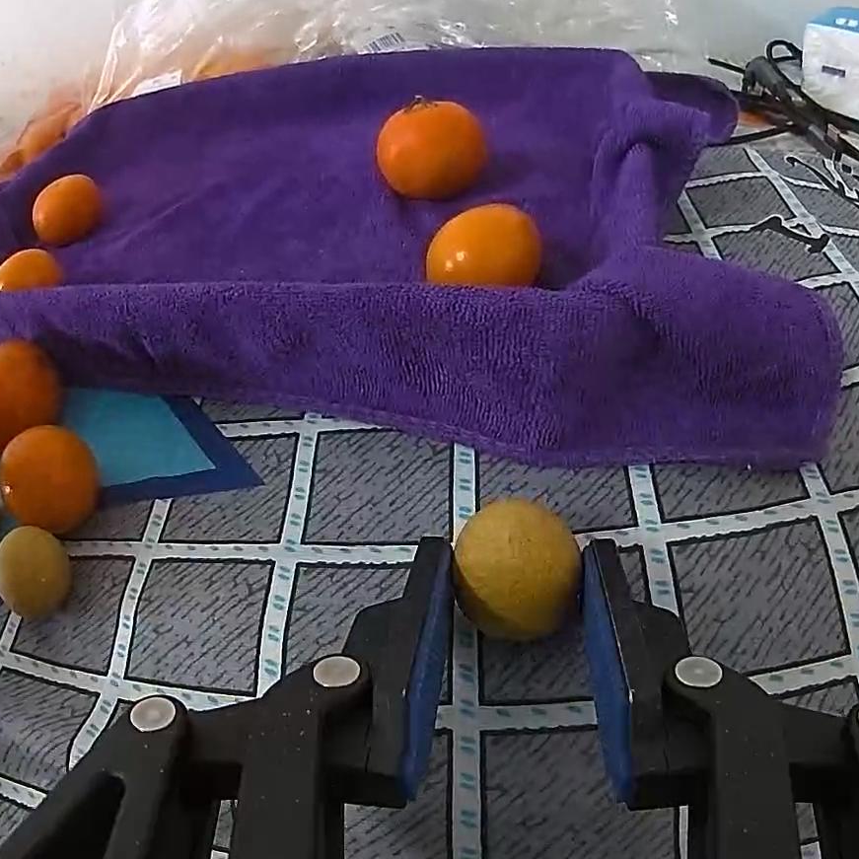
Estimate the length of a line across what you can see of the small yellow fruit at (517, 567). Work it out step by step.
Actual span ≈ 2.8 cm
Endpoints: (517, 498), (517, 640)
Apparent span = 640 − 498 = 142 px
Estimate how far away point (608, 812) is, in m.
0.093
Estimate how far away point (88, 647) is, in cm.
11.4
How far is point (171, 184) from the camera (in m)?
0.263
